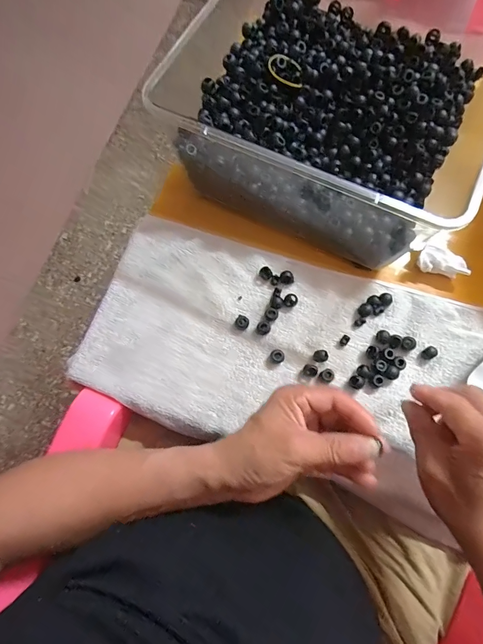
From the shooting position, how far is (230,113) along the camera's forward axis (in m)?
0.394

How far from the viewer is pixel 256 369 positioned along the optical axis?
0.380 m

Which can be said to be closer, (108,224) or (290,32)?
(290,32)

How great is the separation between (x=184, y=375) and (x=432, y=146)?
0.376 metres

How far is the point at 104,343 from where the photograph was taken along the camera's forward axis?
0.389m

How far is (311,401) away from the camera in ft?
0.945

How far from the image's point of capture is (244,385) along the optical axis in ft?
1.231

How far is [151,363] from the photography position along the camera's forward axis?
1.268ft

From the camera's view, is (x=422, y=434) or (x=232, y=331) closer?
(x=422, y=434)

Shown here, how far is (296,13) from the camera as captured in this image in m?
0.416

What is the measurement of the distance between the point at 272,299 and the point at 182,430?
0.173 metres

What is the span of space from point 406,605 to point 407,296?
314mm

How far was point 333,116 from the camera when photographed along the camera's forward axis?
41.2cm

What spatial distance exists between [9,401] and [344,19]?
97.3 cm

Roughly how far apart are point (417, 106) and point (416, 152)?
0.173 feet

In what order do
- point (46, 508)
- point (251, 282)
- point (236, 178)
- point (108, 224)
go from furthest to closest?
point (108, 224), point (251, 282), point (236, 178), point (46, 508)

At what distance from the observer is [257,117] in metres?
0.396

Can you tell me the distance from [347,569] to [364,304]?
27.2 centimetres

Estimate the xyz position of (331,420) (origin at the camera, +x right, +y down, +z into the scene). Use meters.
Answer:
(0.077, 0.085, 0.302)

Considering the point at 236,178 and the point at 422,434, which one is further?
the point at 236,178

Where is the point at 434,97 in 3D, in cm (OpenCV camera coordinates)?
(21.6, -25.1, 39.2)

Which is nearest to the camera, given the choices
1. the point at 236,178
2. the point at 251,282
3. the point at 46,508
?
the point at 46,508

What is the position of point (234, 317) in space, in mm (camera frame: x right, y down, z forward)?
(-9, -5, 399)
